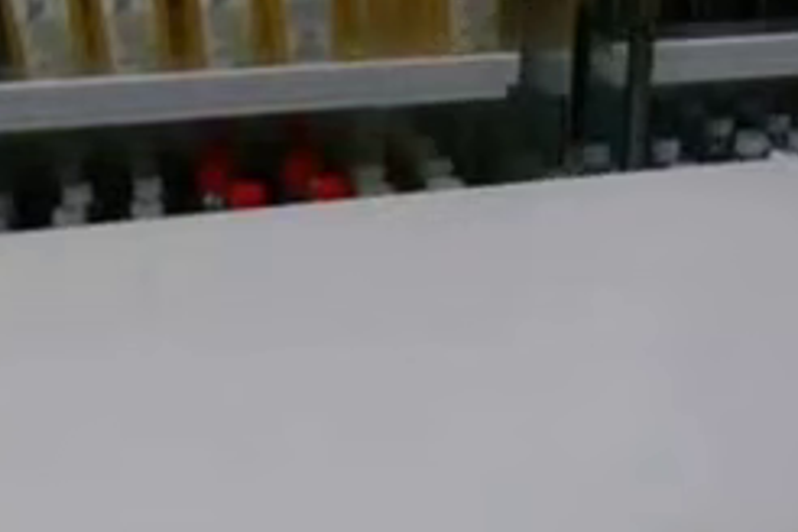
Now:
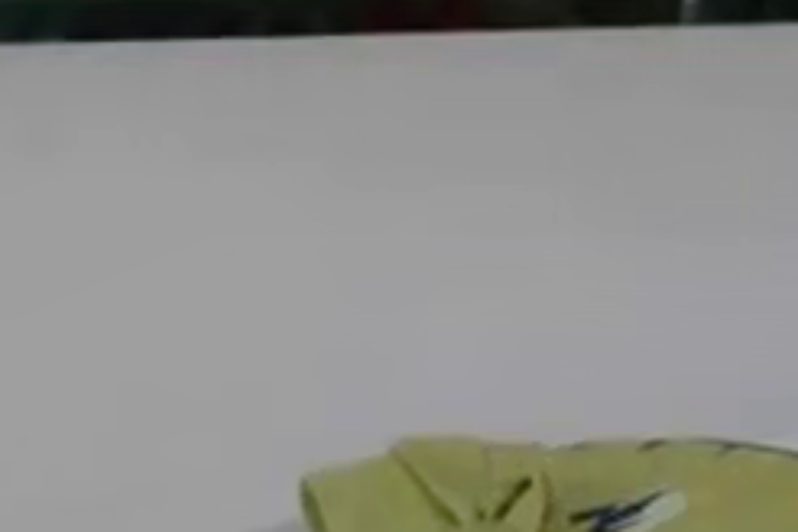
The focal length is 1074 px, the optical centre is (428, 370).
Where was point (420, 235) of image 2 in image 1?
[531, 531]
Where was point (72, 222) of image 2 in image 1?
out of view
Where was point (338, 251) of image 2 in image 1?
out of view
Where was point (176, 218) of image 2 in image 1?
out of view
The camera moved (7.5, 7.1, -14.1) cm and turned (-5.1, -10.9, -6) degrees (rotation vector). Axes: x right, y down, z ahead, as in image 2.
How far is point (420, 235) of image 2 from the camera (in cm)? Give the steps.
Match in image 1: (531, 531)
Lens distortion: small
Corrected for the turn = (531, 531) rotated by (5.1, 10.9, 6) degrees = (728, 459)
Shift in x = 728 - 420 = 308 px
Pixels from centre = 728 - 428 = 300 px
Depth = (focal length * move right - pixels from centre * move ahead) / shift = (1074 * 7.5 - 300 * (-14.1)) / 308 = (8055 - (-4230)) / 308 = 12285 / 308 = 39.9 cm
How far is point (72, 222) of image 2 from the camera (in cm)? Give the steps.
Match in image 1: out of view, so can't triangulate
Depth: about 40.7 cm
